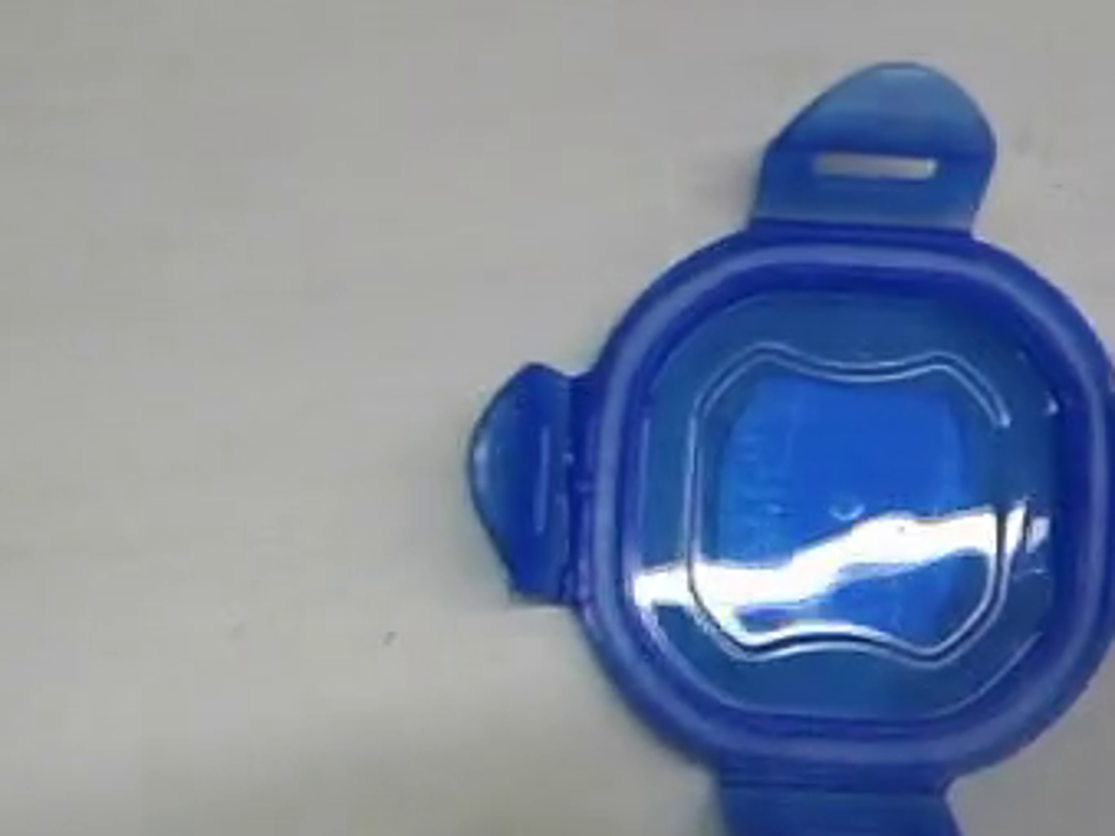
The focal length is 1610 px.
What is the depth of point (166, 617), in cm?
23.5
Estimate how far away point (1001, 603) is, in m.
0.238
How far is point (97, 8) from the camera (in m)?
0.240
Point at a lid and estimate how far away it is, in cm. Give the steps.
Position in the image: (860, 544)
Endpoints: (637, 713), (1075, 310)
Span in pixels = √((1075 - 637)² + (713 - 310)²) = 595 px
Real span ≈ 8.8 cm
Depth = focal length · real span / span in pixels = 1610 · 8.8 / 595 = 23.8 cm
